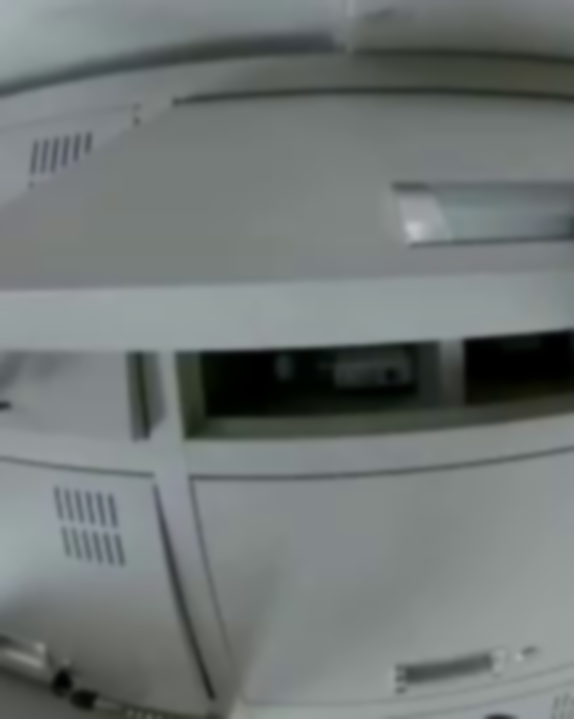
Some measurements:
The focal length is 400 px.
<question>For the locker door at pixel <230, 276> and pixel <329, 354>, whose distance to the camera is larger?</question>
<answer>Pixel <329, 354>.</answer>
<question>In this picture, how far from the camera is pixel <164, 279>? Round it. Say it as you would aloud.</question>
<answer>Four inches.</answer>
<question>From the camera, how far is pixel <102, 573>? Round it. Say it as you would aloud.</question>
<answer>Fourteen inches.</answer>
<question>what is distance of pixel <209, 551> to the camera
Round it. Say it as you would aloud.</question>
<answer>Thirteen inches.</answer>
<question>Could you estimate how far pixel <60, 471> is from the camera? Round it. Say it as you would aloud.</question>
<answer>Fourteen inches.</answer>
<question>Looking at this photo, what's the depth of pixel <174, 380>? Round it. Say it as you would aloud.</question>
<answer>Twelve inches.</answer>
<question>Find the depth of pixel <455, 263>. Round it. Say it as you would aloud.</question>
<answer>Three inches.</answer>
